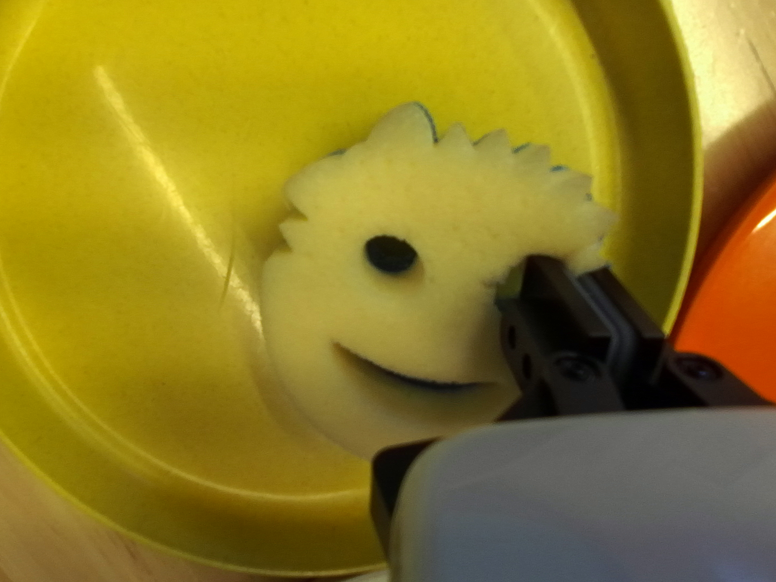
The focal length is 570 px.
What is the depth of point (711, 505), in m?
0.066
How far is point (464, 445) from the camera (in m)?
0.077
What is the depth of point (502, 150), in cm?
14.1
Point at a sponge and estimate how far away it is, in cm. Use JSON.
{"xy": [333, 285], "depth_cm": 15.7}
